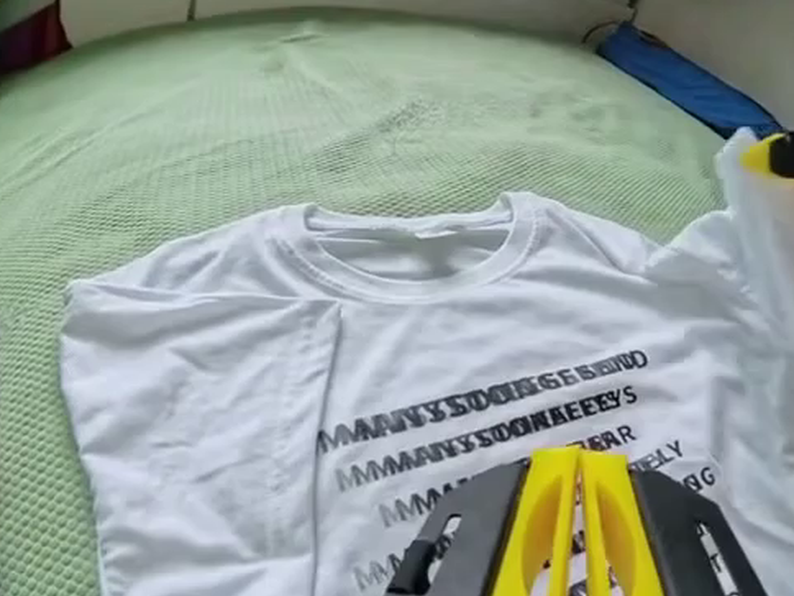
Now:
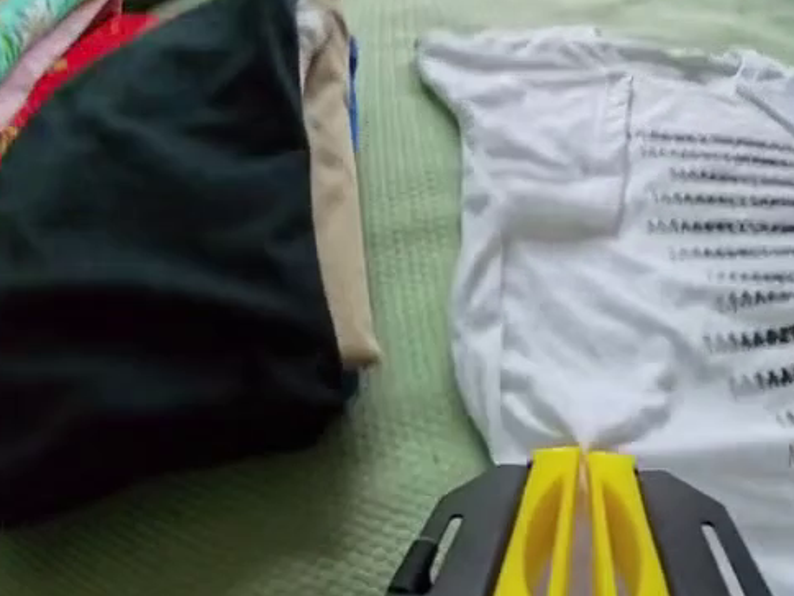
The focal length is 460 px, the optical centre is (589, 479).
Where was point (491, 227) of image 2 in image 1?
out of view
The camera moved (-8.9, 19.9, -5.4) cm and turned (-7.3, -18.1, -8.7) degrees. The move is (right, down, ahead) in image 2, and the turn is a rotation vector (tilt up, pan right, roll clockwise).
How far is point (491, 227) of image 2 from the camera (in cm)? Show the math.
Same point in image 1: out of view, so can't triangulate
Depth ≈ 24.6 cm
